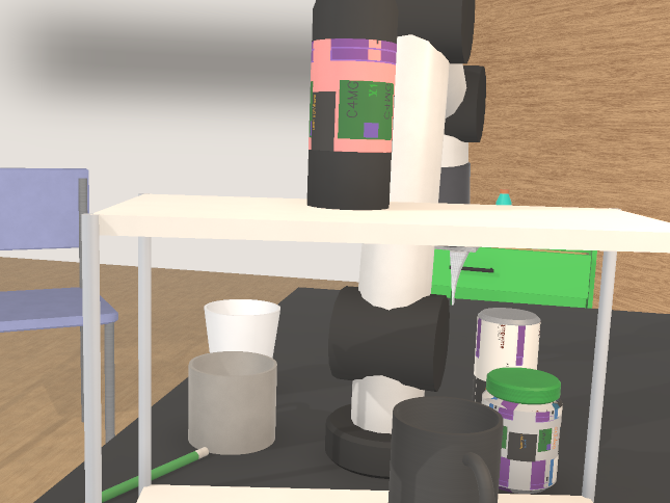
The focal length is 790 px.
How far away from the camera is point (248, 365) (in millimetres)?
826

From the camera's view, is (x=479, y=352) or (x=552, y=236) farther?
(x=479, y=352)

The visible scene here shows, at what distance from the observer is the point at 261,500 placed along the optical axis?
0.64 meters

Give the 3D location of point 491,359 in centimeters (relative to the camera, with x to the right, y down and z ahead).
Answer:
(16.5, 11.3, 83.4)

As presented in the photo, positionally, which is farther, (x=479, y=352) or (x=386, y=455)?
(x=479, y=352)

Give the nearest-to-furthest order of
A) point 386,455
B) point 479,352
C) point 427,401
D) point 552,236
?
point 552,236 → point 427,401 → point 386,455 → point 479,352

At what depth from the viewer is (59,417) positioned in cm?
267.5

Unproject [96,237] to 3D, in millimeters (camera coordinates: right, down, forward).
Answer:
(-141, -8, 464)

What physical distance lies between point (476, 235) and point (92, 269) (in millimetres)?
229

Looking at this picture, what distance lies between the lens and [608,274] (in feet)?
2.09

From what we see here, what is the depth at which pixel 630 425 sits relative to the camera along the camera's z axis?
877 mm

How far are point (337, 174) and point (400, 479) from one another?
225 millimetres

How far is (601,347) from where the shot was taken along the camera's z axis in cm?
64.6

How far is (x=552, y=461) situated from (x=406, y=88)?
356 mm

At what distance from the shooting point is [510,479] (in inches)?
27.22

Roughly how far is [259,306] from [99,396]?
1.600 feet

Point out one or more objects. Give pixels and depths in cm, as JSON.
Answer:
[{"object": "pen", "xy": [155, 474], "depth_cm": 69.1}, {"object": "jar", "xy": [527, 426], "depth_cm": 68.2}, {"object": "mug", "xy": [445, 476], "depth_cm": 55.2}]

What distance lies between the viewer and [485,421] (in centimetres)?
60.7
